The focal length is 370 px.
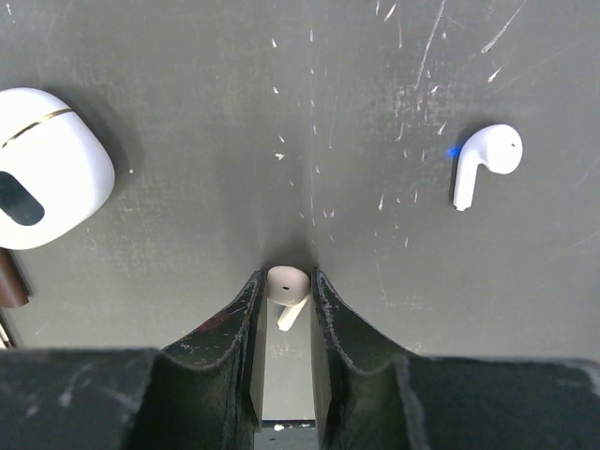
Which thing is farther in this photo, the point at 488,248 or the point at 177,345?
the point at 488,248

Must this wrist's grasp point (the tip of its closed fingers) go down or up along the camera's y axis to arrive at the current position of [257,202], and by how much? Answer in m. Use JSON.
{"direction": "up", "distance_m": 0.030}

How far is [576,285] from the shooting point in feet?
0.492

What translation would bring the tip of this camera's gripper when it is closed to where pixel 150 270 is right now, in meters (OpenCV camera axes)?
(-0.058, -0.003, 0.002)

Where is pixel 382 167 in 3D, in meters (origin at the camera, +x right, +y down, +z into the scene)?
(0.029, -0.022, 0.132)

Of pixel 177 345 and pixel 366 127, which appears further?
pixel 366 127

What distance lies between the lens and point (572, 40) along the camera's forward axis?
0.114 meters

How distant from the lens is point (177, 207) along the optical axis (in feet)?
0.457

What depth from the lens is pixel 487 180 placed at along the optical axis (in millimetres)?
133

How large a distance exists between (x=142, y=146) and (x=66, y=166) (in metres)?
0.025

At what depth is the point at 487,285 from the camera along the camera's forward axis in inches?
5.94

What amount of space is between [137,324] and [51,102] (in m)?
0.096

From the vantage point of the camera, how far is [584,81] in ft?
0.390

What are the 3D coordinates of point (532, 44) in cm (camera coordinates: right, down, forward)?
(7.3, -5.8, 11.5)

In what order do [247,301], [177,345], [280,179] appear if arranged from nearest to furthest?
[177,345], [247,301], [280,179]

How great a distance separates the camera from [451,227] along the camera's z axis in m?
0.141

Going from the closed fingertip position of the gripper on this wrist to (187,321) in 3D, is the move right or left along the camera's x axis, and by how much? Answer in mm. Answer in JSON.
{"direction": "left", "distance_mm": 45}

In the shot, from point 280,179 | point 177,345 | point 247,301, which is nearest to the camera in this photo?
point 177,345

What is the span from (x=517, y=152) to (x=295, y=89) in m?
0.075

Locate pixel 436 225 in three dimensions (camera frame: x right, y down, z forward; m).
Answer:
(0.052, -0.001, 0.140)

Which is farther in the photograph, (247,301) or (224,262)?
(224,262)

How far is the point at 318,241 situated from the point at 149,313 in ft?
0.266

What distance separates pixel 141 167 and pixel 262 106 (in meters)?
0.050

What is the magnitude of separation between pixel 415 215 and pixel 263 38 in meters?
0.081

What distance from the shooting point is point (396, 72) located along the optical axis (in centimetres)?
11.9

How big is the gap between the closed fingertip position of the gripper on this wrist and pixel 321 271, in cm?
1.3

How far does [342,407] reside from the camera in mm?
59
